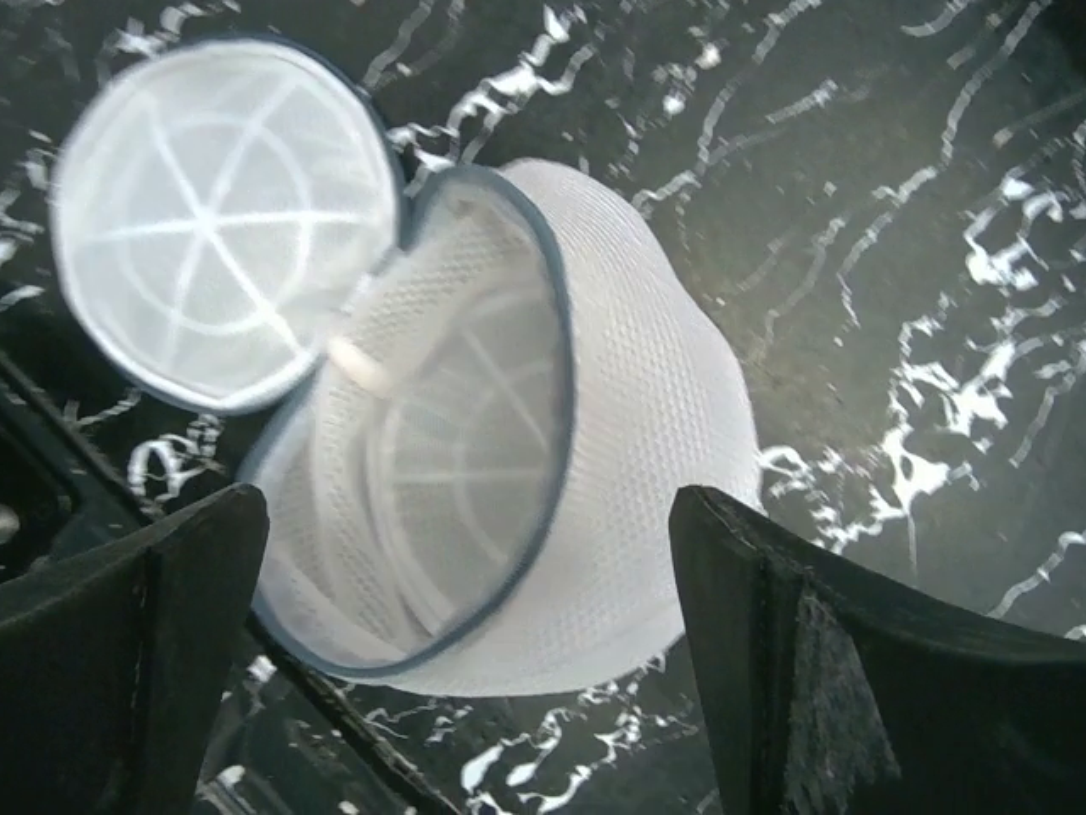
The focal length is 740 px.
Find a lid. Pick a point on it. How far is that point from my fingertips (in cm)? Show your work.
Where the fingertips would meet: pixel (465, 500), depth ≈ 14.9 cm
Lid: pixel (228, 187), depth ≈ 30.1 cm
Forward = object depth − fingertip depth = 30.1 − 14.9 = 15.2 cm
Right of the fingertips ≈ -10.6 cm
Down from the fingertips ≈ -11.0 cm
Total distance = √(forward² + right² + down²) = √(15.2² + (-10.6)² + (-11.0)²) = 21.5 cm
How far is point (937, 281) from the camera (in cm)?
27.8
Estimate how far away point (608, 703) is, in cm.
31.2
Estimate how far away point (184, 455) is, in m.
0.334
